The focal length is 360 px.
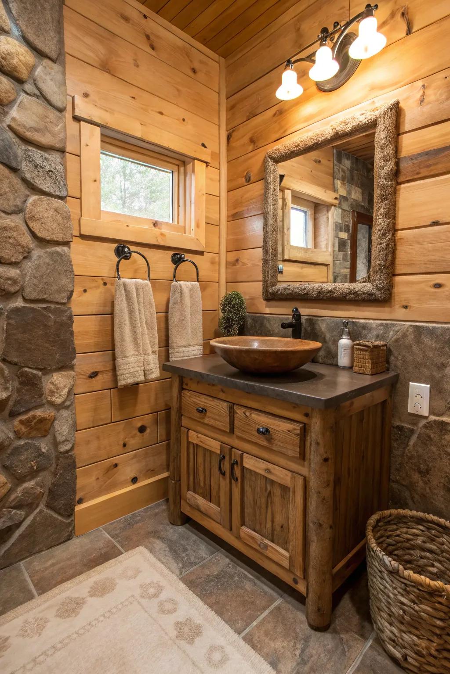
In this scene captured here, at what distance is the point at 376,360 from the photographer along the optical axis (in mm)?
1442

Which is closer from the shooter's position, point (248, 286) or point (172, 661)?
point (172, 661)

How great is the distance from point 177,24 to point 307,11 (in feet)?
2.21

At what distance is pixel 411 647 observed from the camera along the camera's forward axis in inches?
41.6

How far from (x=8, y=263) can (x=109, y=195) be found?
2.07 ft

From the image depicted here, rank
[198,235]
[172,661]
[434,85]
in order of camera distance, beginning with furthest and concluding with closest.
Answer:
[198,235]
[434,85]
[172,661]

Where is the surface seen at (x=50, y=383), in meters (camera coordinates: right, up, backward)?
(-0.75, -0.20, -1.56)

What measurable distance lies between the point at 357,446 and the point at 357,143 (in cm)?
126

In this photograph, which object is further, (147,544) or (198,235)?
(198,235)

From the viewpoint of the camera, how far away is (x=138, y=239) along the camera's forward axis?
182 centimetres

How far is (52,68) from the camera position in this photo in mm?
1509

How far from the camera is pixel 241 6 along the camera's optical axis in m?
1.82

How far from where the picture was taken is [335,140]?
1.63m

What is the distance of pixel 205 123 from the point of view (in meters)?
2.12

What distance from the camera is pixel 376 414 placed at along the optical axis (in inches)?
57.0

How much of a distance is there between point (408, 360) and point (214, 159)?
1577 mm

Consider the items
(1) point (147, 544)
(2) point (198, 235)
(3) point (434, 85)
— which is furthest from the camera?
(2) point (198, 235)

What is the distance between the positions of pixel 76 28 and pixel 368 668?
103 inches

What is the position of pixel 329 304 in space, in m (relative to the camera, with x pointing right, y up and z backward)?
(0.49, 0.15, -1.72)

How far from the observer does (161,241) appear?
6.25 ft

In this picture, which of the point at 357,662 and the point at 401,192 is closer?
the point at 357,662

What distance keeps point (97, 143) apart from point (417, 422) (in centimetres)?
182

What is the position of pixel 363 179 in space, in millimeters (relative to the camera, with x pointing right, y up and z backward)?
(585, 668, -1544)
